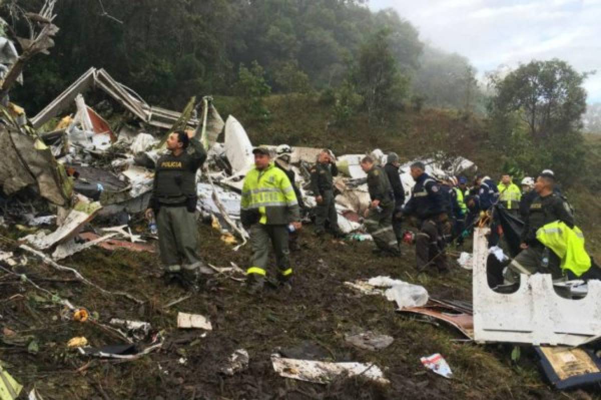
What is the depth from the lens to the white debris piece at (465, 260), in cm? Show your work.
Edges: (464, 251), (465, 269)
Actual span parallel to the image plane: about 27.8 cm
Span in the image = sqrt((465 - 464)^2 + (269 - 251)^2) = 18 px
Focal length: about 470 px
Distance from the camera = focal length * actual span / span in the image = 470 * 27.8 / 18 = 725.9 cm
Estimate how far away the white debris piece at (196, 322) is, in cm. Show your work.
Edges: (176, 319), (211, 322)
Actual span parallel to the image plane: about 26.9 cm
Span in the image = sqrt((211 - 176)^2 + (322 - 319)^2) = 35 px
Distance from the camera = focal length * actual span / span in the image = 470 * 26.9 / 35 = 361.2 cm
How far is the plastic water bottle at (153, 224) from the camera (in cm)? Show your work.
Edges: (151, 212), (153, 235)
Actual span parallel to the image plane: about 31.4 cm
Span in the image = sqrt((153 - 151)^2 + (235 - 212)^2) = 23 px
Distance from the camera = focal length * actual span / span in the image = 470 * 31.4 / 23 = 641.7 cm
